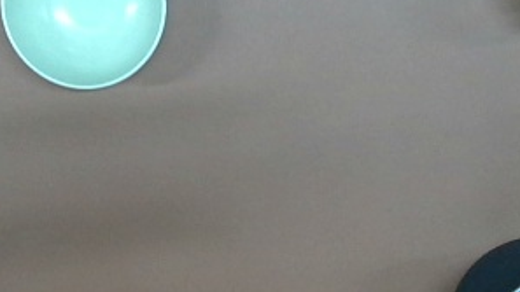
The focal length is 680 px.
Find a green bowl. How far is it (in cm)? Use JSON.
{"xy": [83, 2], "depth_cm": 58.5}
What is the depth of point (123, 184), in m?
0.633
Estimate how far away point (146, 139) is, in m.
0.623
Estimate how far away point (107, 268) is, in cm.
65.2
